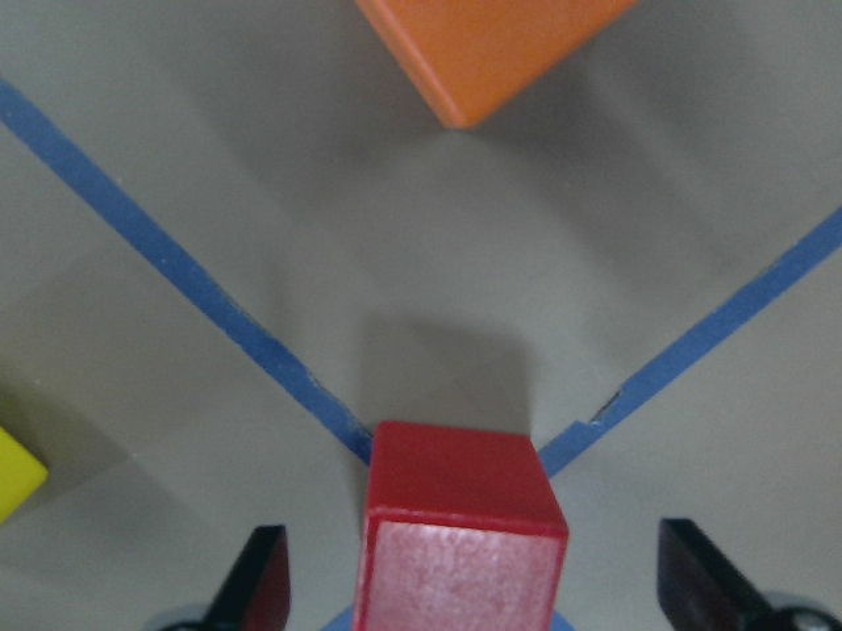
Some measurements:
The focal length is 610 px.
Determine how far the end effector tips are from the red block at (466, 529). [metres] approx. 0.017 meters
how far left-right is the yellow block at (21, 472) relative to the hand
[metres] left by 0.132 meters
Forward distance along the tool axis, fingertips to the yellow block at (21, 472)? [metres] approx. 0.023 meters
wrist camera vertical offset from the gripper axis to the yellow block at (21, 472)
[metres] up by 0.008 meters
